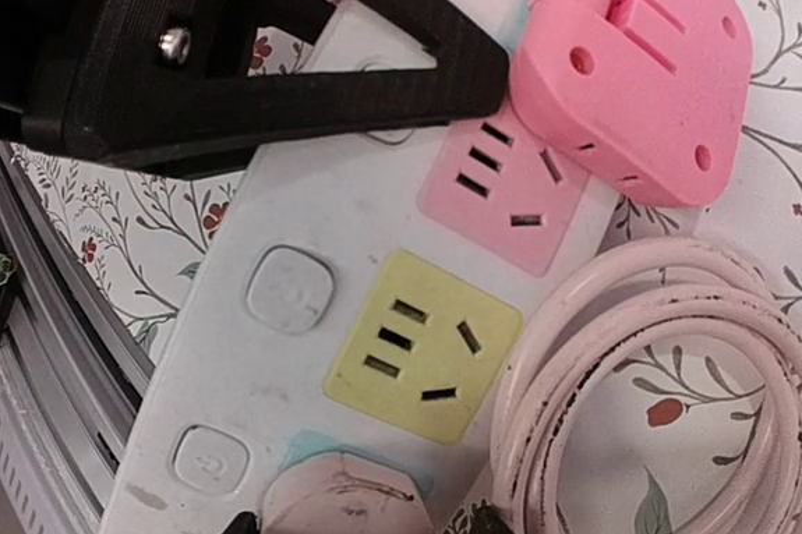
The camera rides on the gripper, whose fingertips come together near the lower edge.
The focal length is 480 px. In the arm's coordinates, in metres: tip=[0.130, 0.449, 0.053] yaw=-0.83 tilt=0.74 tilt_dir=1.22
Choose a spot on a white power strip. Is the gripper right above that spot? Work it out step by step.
White power strip: pixel (350, 324)
Going straight down, the gripper lands at: (363, 533)
Offset right in the picture ~ 0.003 m
Offset up in the picture ~ 0.045 m
Picture right, in the arm's axes = (cos(yaw), sin(yaw)) = (cos(-0.83), sin(-0.83)) = (0.675, -0.738)
Picture up, in the arm's axes = (-sin(yaw), cos(yaw)) = (0.738, 0.675)
Move = offset right * picture right + offset up * picture up = 0.003 * (0.675, -0.738) + 0.045 * (0.738, 0.675) = (0.035, 0.028) m
Goal = tip + move = (0.130, 0.449) + (0.035, 0.028) = (0.165, 0.477) m
Distance to move = sqrt(0.035**2 + 0.028**2) = 0.045 m
Lined up (within 0.02 m)? 0.045 >= 0.02, so no
